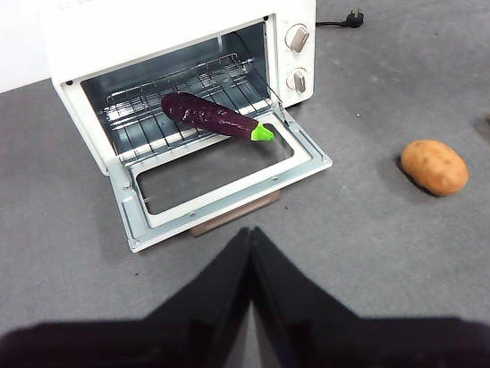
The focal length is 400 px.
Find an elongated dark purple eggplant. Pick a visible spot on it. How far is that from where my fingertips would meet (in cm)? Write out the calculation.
Where the fingertips would meet: at (253, 256), depth ≈ 12.3 cm
Elongated dark purple eggplant: at (209, 115), depth ≈ 56.6 cm
Forward = object depth - fingertip depth = 56.6 - 12.3 = 44.3 cm
Right of the fingertips ≈ -5.7 cm
Down from the fingertips ≈ -9.0 cm
Total distance = sqrt(forward^2 + right^2 + down^2) = sqrt(44.3^2 + (-5.7)^2 + (-9.0)^2) = 45.6 cm
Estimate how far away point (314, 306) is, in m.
0.082
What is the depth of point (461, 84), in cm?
71.5
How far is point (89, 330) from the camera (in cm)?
5.6
